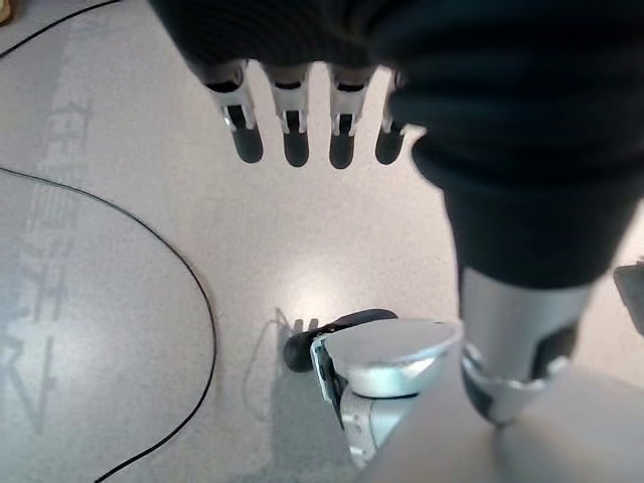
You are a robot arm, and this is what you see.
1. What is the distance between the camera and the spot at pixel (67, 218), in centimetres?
Roughly 47.8 cm from the viewpoint.
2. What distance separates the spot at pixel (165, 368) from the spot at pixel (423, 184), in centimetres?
46.7 cm
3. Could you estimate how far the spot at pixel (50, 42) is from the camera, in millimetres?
About 583 mm.
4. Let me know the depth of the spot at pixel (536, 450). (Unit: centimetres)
Depth: 8.6 cm.
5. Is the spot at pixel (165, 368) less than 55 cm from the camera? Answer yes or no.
Yes
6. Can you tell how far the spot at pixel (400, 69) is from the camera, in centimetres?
That's 5.6 cm.
